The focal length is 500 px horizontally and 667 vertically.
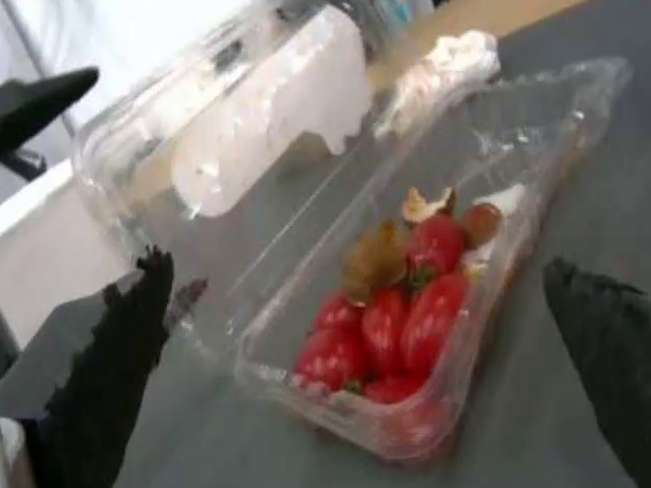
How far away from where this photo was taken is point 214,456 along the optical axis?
23.3 cm

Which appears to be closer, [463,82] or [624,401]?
[624,401]

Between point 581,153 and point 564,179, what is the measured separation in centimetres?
1.7

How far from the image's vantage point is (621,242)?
0.676 ft

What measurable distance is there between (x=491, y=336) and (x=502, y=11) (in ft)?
1.334

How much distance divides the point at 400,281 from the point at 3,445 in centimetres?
15.9

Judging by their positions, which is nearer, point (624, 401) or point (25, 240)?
point (624, 401)

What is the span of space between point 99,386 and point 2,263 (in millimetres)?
307

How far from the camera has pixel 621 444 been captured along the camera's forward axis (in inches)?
3.87

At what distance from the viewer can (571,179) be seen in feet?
0.835

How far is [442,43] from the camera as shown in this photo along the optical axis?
40.9 centimetres

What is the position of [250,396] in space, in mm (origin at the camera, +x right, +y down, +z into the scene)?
(-39, 58, 253)

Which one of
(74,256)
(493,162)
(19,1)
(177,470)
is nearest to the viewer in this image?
(177,470)

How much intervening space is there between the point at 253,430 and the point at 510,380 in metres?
0.117

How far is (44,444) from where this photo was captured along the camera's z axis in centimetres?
7.5

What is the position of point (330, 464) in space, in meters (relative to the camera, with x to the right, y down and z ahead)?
(0.002, 0.065, 0.195)

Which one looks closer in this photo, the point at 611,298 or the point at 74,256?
the point at 611,298

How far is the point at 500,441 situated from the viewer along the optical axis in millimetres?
167

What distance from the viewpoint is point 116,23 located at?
0.922 metres

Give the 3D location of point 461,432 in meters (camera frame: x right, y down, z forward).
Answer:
(0.048, 0.050, 0.177)

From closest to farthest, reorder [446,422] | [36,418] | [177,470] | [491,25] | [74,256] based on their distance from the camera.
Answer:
[36,418] → [446,422] → [177,470] → [74,256] → [491,25]

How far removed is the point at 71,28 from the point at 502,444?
1.031 m

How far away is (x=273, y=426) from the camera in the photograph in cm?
22.7
